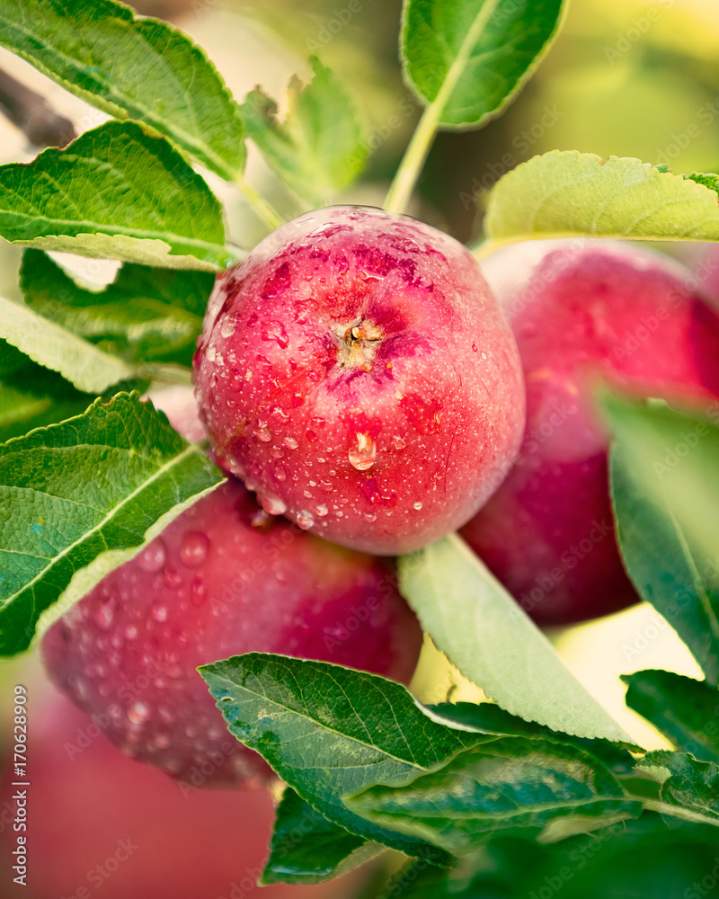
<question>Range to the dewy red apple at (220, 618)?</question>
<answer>approx. 0.264 m</answer>
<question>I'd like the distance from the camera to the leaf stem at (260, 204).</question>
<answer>approx. 0.268 m</answer>
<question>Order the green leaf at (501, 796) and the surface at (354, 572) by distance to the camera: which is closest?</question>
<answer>the green leaf at (501, 796)</answer>
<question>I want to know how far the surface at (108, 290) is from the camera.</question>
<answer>approx. 0.265 m</answer>
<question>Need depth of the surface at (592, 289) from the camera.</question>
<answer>approx. 0.295 m</answer>
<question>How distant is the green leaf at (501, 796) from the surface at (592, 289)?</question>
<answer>approx. 0.130 m</answer>
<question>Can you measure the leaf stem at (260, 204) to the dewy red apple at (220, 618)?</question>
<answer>approx. 0.091 m</answer>
